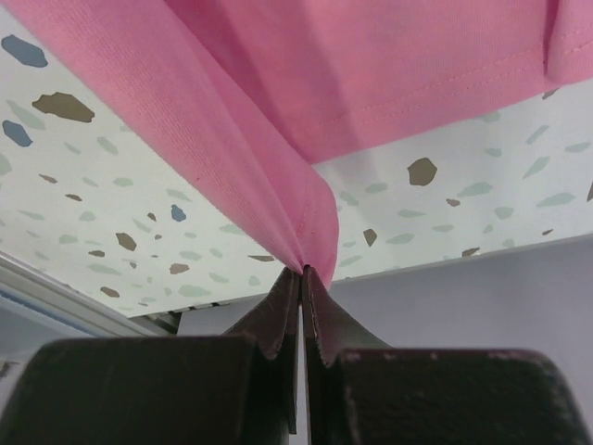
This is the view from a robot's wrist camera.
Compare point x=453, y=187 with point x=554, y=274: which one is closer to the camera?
point x=453, y=187
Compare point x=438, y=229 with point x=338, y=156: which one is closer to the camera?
point x=338, y=156
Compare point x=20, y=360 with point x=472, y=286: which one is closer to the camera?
point x=472, y=286
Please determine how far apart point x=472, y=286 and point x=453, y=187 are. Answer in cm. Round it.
11 cm
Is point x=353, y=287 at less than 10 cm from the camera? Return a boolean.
false
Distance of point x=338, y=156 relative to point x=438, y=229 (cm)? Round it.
9 cm
